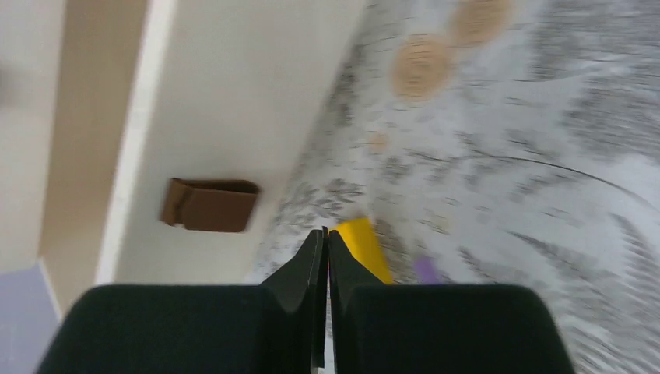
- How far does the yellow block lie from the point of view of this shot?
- Estimated at 21.4 cm.
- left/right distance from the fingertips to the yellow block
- Roughly 1.8 cm to the right.
